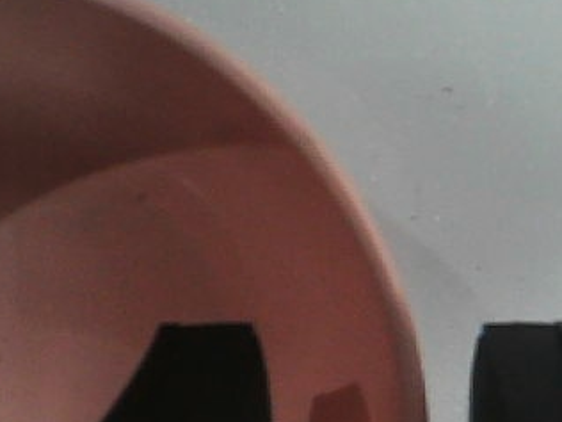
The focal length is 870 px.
(1) Camera distance of the spot at [214, 148]?
[A] 738 millimetres [B] 79 millimetres [C] 167 millimetres [D] 351 millimetres
Solution: [C] 167 millimetres
(2) Camera distance of the spot at [356, 120]?
[A] 106 millimetres [B] 459 millimetres [C] 173 millimetres [D] 282 millimetres
Solution: [C] 173 millimetres
(3) Estimate how far from the lens the spot at [271, 262] is.
[A] 334 millimetres [B] 658 millimetres [C] 169 millimetres
Solution: [C] 169 millimetres
